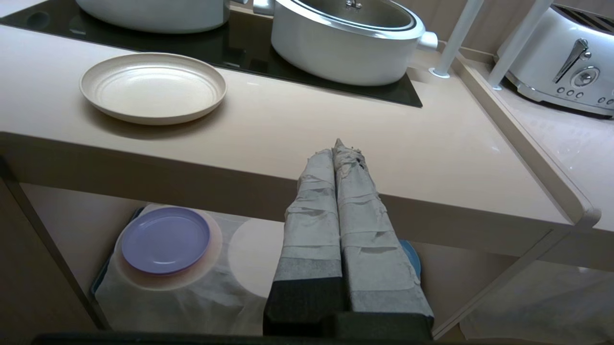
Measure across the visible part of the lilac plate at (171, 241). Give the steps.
True size ≈ 19.2 cm
Opposite edges: (122, 241), (208, 241)
Size in the image = 208 − 122 = 86 px
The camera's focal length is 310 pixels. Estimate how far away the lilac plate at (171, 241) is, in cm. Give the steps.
Depth = focal length × true size / size in the image = 310 × 19.2 / 86 = 69.2 cm
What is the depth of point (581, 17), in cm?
74.3
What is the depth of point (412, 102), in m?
0.626
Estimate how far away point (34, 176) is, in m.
0.407
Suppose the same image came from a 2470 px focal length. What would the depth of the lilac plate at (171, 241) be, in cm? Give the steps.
Depth = focal length × true size / size in the image = 2470 × 19.2 / 86 = 551.4 cm
